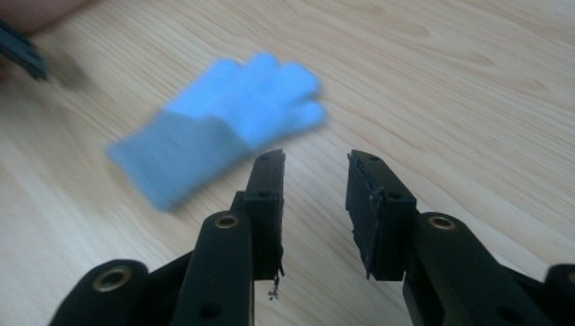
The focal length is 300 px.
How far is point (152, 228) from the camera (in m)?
0.163
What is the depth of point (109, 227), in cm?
16.4
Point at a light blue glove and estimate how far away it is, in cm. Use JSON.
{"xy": [248, 105], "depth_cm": 18.5}
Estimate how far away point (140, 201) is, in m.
0.171
